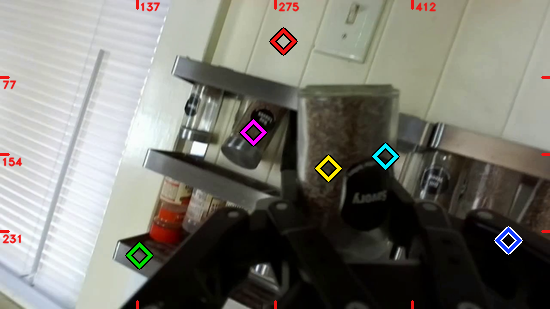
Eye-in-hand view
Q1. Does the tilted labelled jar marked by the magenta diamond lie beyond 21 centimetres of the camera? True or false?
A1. True.

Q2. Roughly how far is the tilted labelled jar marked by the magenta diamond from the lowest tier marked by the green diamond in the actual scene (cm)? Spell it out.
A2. Twenty-one centimetres.

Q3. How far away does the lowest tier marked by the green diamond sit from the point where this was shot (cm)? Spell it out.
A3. Thirty-nine centimetres.

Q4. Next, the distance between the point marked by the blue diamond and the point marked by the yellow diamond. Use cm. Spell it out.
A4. Seven centimetres.

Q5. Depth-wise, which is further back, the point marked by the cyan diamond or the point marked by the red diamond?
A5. The point marked by the red diamond.

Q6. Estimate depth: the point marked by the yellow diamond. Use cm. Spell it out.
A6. Thirteen centimetres.

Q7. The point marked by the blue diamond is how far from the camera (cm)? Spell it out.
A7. Ten centimetres.

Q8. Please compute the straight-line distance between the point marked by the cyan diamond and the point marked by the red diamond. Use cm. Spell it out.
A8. Thirty-five centimetres.

